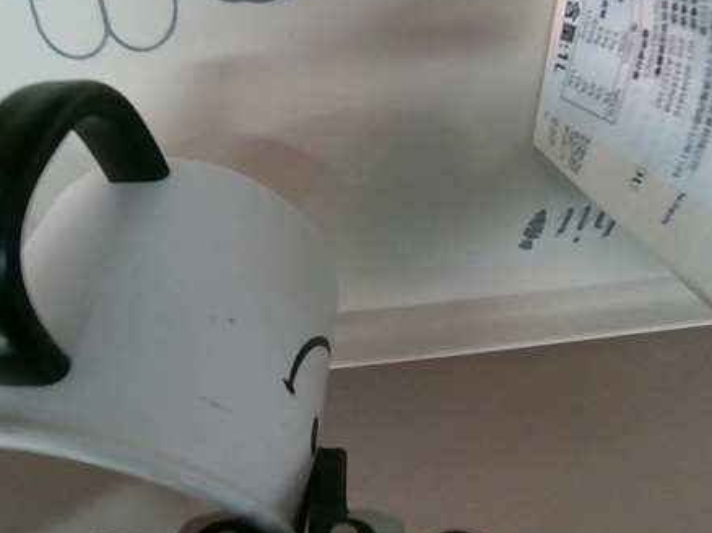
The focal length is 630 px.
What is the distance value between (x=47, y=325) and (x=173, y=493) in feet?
0.275

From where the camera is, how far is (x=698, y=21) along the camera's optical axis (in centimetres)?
13.7

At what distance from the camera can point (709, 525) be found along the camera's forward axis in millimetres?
347

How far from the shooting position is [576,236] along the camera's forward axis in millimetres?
237

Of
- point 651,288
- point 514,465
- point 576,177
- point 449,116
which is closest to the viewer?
point 576,177

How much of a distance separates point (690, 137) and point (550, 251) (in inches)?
3.83

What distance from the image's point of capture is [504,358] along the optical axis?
0.880ft

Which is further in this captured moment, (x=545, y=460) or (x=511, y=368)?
(x=545, y=460)

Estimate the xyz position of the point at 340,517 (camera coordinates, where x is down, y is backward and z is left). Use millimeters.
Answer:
(50, -126, 3)

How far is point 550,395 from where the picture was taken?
28.2 cm

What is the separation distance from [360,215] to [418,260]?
3.0 cm

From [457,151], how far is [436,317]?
0.068 m

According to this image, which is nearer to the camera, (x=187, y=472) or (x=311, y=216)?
(x=187, y=472)

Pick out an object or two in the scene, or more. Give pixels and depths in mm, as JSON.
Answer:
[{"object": "cup", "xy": [143, 372], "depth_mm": 114}]

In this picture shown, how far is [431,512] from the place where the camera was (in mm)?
318

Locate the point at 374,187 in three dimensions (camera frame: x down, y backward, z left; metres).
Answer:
(-0.027, -0.218, -0.006)

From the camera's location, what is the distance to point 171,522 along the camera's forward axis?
17.3 cm

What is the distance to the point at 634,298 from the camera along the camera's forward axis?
0.252m
